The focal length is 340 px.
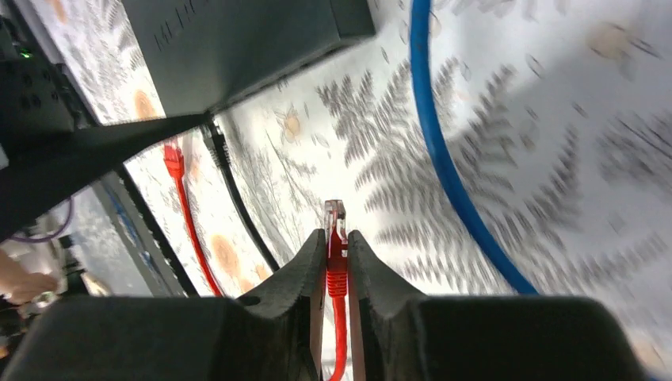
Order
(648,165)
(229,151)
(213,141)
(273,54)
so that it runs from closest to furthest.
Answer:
(648,165) → (273,54) → (213,141) → (229,151)

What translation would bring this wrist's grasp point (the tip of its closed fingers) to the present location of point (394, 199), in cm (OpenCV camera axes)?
(2.7, -1.6, 1.6)

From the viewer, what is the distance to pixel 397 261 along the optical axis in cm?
17.7

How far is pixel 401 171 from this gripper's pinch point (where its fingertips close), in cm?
4.2

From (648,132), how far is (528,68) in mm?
38

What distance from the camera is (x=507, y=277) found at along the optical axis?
0.361ft

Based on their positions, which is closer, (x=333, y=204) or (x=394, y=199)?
(x=333, y=204)

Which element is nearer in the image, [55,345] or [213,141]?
[55,345]

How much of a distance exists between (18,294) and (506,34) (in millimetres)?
1133

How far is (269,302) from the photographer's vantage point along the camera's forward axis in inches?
2.83

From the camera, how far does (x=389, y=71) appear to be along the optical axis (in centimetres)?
14.3

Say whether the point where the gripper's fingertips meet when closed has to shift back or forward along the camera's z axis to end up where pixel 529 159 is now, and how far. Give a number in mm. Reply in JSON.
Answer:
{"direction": "back", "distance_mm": 28}

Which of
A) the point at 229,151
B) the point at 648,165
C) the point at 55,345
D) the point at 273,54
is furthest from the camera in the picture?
the point at 229,151

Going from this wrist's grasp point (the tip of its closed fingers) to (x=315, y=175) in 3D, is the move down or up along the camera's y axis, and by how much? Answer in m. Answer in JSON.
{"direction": "up", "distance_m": 0.029}

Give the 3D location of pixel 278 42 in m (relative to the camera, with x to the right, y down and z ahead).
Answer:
(-0.025, -0.064, 0.143)

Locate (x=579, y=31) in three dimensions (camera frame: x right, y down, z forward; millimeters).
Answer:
(71, -48, 100)

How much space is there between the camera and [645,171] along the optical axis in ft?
0.334

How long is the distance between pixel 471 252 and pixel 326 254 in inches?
2.49

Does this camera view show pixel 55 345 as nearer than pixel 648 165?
Yes

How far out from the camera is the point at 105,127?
0.599 ft

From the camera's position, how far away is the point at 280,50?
0.144 meters

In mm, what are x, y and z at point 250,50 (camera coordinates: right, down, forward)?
(-41, -66, 156)

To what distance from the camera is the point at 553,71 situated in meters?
0.108

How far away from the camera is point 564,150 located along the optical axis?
0.113m

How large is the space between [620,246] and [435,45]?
9.4 centimetres

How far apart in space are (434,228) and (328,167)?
65mm

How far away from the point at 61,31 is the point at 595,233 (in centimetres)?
50.5
